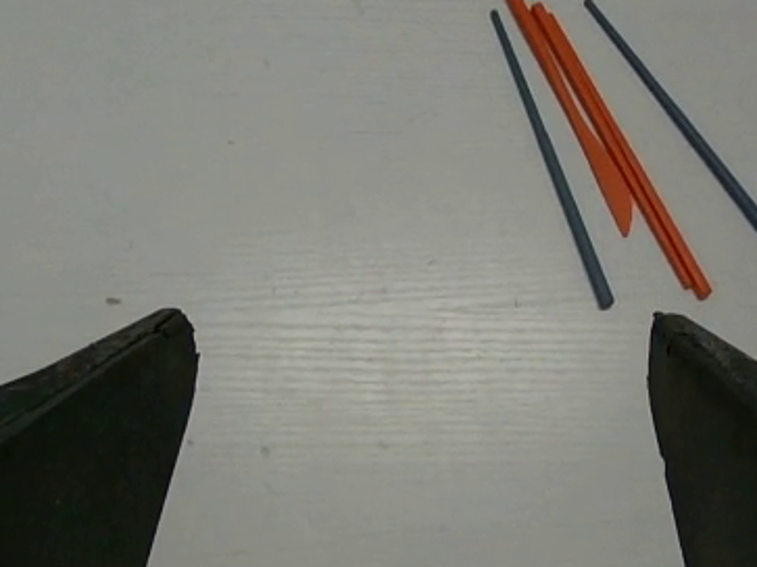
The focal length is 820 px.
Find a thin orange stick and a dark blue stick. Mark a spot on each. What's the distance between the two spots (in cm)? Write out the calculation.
Thin orange stick: at (678, 253), depth ≈ 43.4 cm
Dark blue stick: at (705, 153), depth ≈ 45.9 cm
Difference in the image plane ≈ 6.0 cm
Depth difference = 45.9 − 43.4 = 2.5 cm
Total distance = √(difference in the image plane² + depth difference²) = √(6.0² + 2.5²) = 6.5 cm
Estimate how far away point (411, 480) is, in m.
0.381
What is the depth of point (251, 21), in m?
0.464
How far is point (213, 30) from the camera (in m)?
0.460
